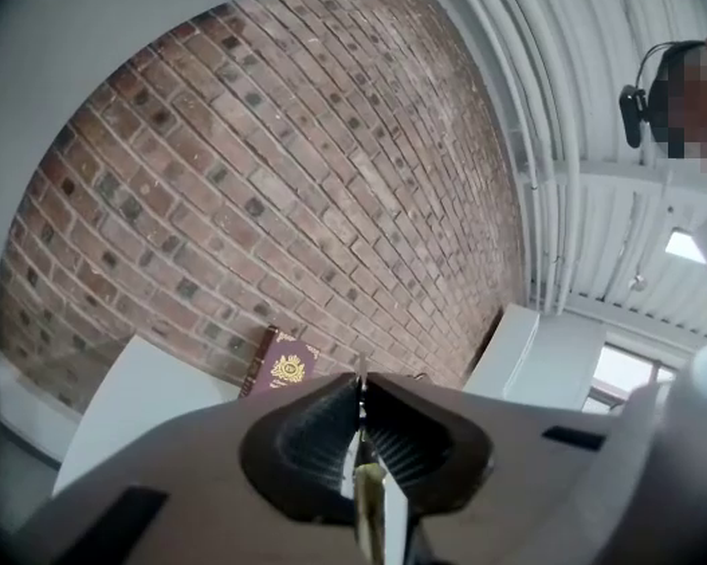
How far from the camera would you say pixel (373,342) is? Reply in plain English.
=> The camera is 72.8 centimetres from pixel (373,342).
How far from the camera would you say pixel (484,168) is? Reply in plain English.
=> Maybe 85.7 centimetres.
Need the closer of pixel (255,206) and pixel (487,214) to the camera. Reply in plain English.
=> I'd say pixel (255,206).
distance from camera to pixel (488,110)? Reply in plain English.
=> About 78.4 centimetres.
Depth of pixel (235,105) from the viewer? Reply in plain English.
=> 31.1 centimetres.
